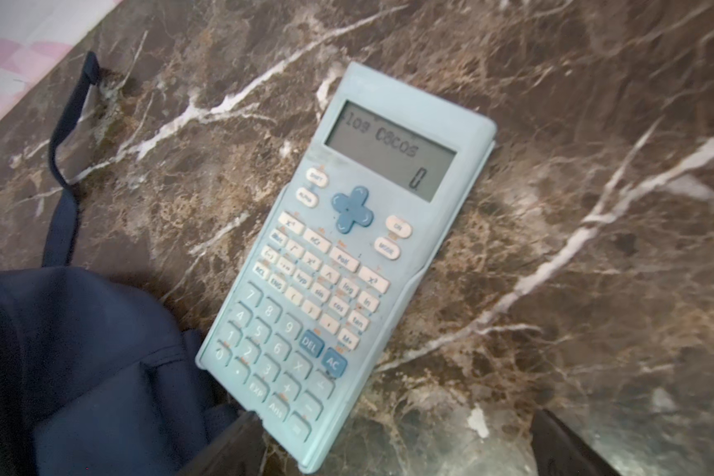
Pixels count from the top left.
Prompt: Where, left or right, would the bag at pixel 108,414 be in a top-bottom flipped copy of the picture?
Response: left

Prompt: Would it be wrong to say the part of the bag at pixel 108,414 is in the left half of the picture?
Response: no

